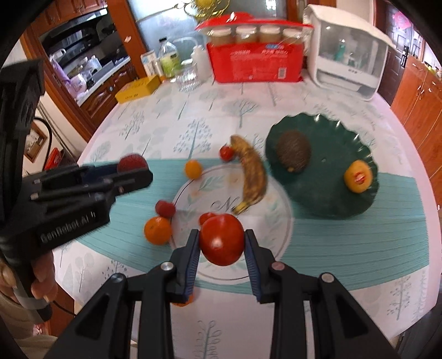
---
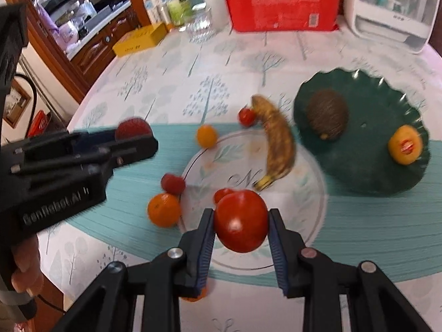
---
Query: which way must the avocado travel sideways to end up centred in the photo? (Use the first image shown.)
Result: Left.
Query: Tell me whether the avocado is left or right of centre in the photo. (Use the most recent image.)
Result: Right.
